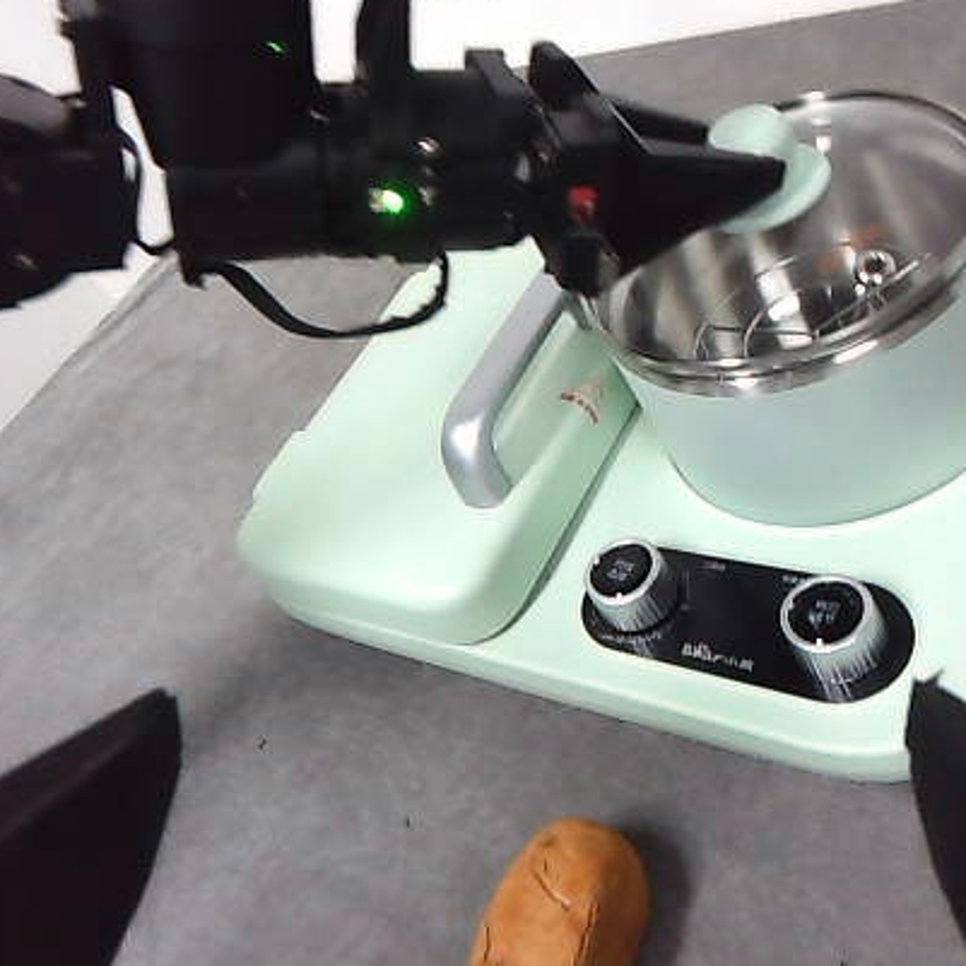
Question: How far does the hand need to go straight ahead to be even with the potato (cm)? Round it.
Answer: 19 centimetres

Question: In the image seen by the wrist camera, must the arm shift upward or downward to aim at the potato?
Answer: down

